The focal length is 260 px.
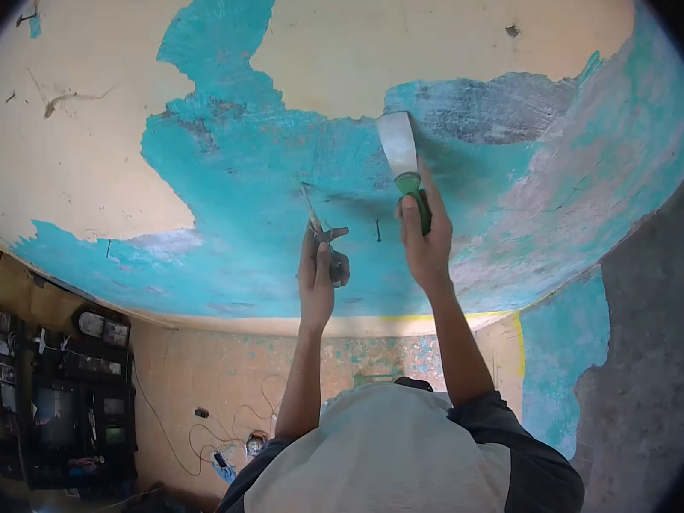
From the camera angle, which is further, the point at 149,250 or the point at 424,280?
the point at 149,250

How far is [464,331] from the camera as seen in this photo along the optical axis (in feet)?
1.163

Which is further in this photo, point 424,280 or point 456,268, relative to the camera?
point 456,268

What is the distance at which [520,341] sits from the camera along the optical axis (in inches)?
49.31

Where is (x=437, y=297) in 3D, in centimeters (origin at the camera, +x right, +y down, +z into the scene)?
(13.1, 5.5, 34.4)

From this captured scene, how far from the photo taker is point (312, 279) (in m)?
0.379

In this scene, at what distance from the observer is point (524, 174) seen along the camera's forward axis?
13.44 inches

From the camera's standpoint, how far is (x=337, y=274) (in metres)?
0.417

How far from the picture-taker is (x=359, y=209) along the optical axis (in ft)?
1.537

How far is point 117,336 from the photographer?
76.53 inches

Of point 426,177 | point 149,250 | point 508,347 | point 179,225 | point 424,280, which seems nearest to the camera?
point 426,177

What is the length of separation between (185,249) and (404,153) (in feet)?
1.929

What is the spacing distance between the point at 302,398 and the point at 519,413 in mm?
1549

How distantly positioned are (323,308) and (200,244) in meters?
0.398

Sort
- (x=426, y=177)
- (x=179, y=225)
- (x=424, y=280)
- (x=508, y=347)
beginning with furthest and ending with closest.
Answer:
(x=508, y=347), (x=179, y=225), (x=424, y=280), (x=426, y=177)

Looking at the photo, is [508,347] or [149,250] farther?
[508,347]

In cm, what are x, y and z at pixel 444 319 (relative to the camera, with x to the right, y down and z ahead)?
(15.0, 9.0, 35.7)

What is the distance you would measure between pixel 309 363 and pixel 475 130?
41.7 centimetres

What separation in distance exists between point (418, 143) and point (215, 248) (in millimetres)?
522

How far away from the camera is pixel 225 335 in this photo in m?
2.109

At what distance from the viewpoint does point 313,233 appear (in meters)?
0.402

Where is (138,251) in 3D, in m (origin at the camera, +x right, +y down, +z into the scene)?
(-0.594, -0.021, 0.603)

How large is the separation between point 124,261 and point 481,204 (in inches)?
40.32
